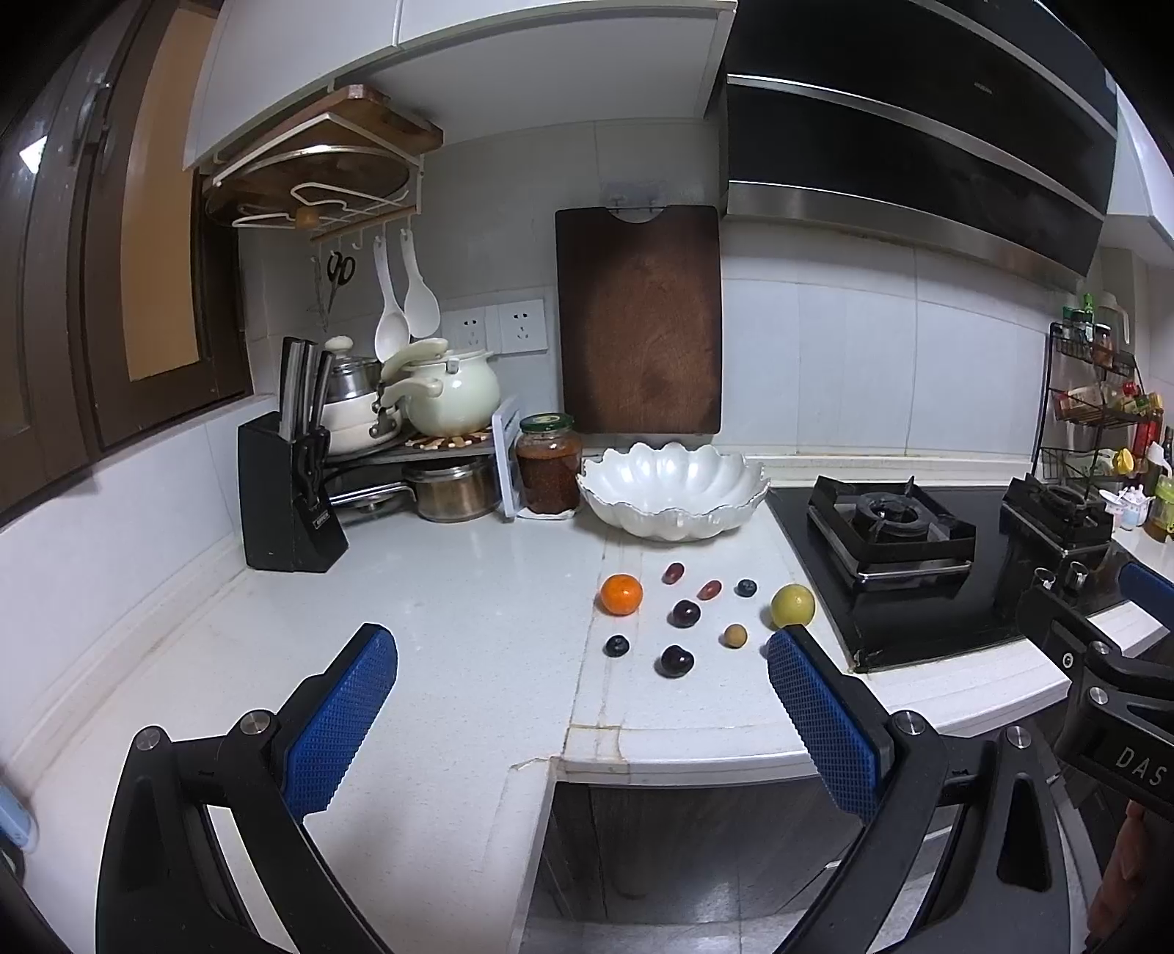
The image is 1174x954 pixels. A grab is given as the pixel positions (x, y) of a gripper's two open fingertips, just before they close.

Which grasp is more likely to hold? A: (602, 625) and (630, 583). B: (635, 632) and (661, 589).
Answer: A

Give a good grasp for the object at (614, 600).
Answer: [[596, 605], [648, 604]]

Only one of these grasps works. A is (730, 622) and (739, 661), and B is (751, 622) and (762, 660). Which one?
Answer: A

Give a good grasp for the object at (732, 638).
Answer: [[718, 630], [753, 651]]

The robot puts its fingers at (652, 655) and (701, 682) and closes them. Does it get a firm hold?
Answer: Yes

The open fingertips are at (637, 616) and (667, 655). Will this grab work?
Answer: No

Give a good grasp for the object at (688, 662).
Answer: [[654, 654], [704, 679]]

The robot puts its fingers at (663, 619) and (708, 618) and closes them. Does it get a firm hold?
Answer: Yes

